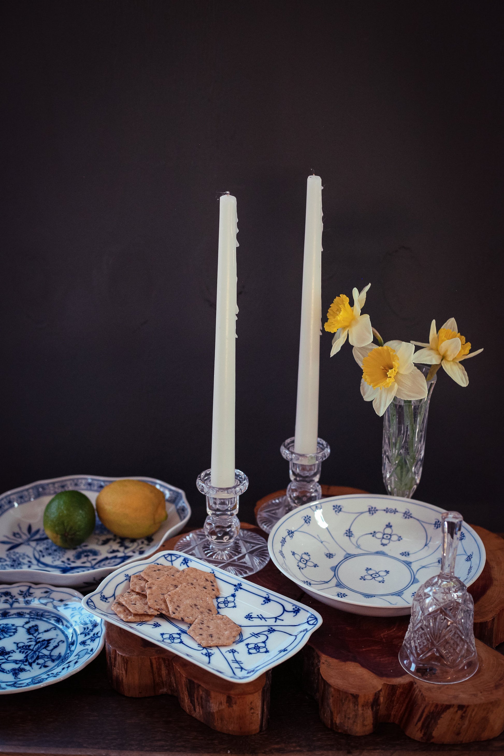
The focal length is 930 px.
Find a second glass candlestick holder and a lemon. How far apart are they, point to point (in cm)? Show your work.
Second glass candlestick holder: at (225, 531), depth ≈ 86.8 cm
Lemon: at (131, 508), depth ≈ 94.5 cm
Gap across the image ≈ 9.8 cm
Depth gap = 94.5 - 86.8 = 7.7 cm
Distance = √(gap across the image² + depth gap²) = √(9.8² + 7.7²) = 12.5 cm
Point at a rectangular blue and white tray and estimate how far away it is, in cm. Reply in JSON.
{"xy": [234, 601], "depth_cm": 78.6}
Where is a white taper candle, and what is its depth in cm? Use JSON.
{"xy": [225, 350], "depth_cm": 82.6}
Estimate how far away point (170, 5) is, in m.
0.973
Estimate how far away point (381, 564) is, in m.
0.854
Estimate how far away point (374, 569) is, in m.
0.848
